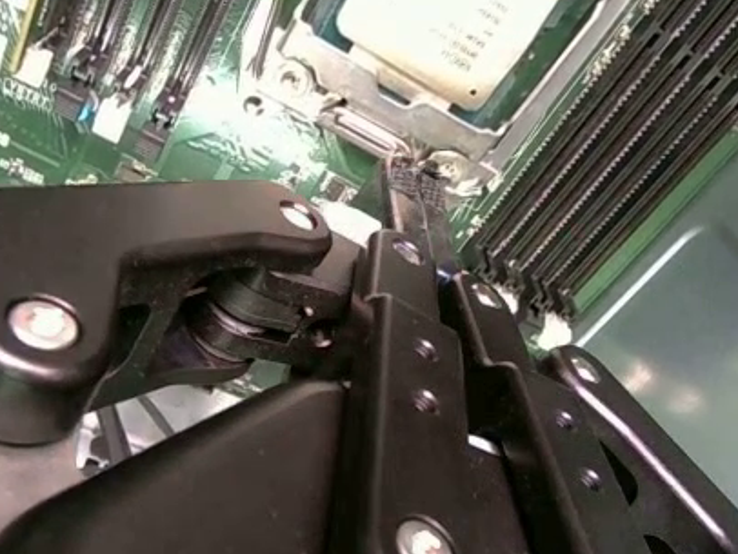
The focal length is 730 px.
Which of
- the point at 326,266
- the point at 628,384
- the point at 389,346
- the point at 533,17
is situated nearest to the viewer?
the point at 389,346

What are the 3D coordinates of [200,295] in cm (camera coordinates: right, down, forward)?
(-2.7, 0.3, 11.4)

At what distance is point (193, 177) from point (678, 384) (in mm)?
140

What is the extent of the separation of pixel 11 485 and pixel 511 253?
0.537ft

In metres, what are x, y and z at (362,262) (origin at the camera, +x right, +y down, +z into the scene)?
(-0.001, -0.002, 0.130)

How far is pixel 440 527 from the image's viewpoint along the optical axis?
0.070 meters

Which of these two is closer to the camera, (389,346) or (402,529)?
(402,529)

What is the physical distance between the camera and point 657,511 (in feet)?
0.354

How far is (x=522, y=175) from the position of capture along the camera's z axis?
20.1 cm

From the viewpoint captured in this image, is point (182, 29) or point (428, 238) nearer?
point (428, 238)

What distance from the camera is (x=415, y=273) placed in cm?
12.9

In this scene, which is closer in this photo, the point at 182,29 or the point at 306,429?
the point at 306,429

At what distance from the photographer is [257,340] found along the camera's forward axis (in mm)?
114

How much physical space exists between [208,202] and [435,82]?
3.52 inches

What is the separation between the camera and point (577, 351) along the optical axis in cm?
13.3

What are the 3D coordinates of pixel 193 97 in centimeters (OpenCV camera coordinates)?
(-4.5, -4.6, 18.8)

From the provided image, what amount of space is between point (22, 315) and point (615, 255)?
179mm

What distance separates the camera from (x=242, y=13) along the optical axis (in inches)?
6.95

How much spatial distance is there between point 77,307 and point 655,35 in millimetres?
158

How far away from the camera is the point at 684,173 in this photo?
7.93 inches

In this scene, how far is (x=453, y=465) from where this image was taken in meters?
0.081

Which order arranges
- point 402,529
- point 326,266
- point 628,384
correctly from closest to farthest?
1. point 402,529
2. point 326,266
3. point 628,384

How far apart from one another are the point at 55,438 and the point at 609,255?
0.577 ft
